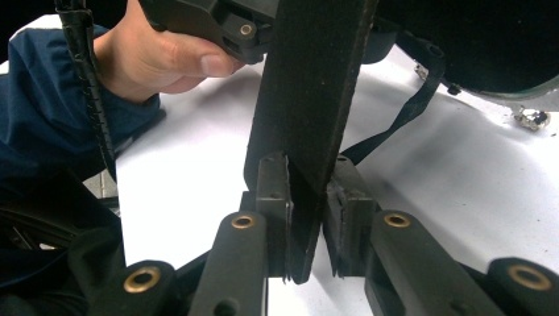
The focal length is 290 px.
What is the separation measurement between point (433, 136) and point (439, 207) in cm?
3.9

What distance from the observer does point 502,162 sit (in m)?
0.124

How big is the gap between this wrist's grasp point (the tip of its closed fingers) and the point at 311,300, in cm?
5.8

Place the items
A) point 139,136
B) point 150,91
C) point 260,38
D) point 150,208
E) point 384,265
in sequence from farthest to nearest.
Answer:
point 139,136
point 150,91
point 150,208
point 260,38
point 384,265

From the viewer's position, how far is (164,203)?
201 millimetres

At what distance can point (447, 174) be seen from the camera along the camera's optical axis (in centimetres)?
13.1

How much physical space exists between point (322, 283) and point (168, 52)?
14.4 centimetres

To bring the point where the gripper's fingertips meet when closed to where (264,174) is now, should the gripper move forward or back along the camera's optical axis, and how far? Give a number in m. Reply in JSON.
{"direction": "back", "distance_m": 0.026}

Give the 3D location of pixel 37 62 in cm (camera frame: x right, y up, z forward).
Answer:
(-18.5, 7.3, 21.8)

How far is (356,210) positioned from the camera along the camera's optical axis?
0.071 meters

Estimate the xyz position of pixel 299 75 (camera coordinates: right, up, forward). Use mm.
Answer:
(7, 26, 91)

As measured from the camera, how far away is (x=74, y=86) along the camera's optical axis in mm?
225

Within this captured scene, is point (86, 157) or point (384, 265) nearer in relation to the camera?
point (384, 265)

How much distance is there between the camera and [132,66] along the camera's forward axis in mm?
194

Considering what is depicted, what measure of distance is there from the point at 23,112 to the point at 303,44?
0.811ft

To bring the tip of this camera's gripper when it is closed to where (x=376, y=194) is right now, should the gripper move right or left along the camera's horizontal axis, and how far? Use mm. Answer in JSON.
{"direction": "right", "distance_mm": 39}

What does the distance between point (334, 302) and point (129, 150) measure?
221mm

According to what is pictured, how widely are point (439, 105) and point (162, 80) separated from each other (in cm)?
17.8

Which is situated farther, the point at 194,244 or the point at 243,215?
the point at 194,244

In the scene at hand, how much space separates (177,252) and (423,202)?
0.454ft

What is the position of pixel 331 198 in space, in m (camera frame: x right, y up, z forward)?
(0.015, -0.011, 0.081)

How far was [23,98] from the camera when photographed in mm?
221

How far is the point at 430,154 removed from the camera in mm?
140

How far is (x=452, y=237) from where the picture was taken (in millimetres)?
116

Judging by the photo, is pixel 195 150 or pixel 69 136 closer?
pixel 195 150

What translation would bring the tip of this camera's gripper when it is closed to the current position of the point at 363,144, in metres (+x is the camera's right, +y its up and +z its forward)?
(0.036, 0.014, 0.040)

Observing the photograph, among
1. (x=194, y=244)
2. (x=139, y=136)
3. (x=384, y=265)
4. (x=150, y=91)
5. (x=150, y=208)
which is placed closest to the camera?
(x=384, y=265)
